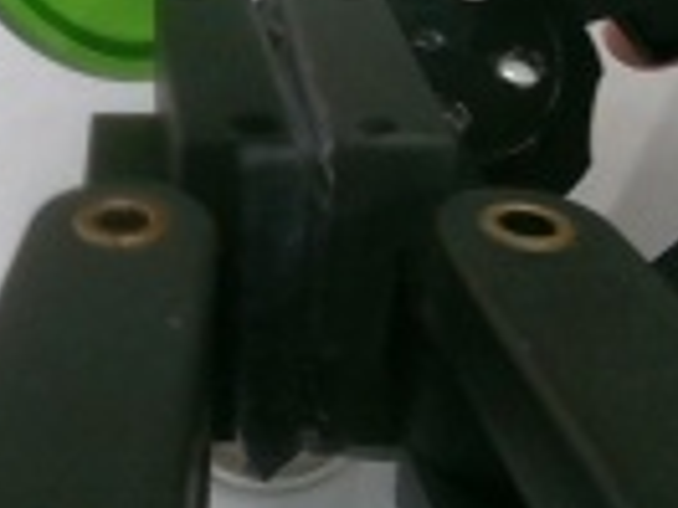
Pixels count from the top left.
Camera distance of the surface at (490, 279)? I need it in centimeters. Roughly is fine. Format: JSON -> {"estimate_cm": 8}
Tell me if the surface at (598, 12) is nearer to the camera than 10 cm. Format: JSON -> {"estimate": false}
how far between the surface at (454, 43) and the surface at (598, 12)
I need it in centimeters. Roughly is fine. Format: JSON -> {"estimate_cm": 5}
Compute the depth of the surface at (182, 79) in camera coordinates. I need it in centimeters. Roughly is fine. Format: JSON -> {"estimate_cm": 9}
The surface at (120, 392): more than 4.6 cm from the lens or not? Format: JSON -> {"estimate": true}
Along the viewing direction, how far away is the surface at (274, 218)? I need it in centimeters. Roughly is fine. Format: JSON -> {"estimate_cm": 8}
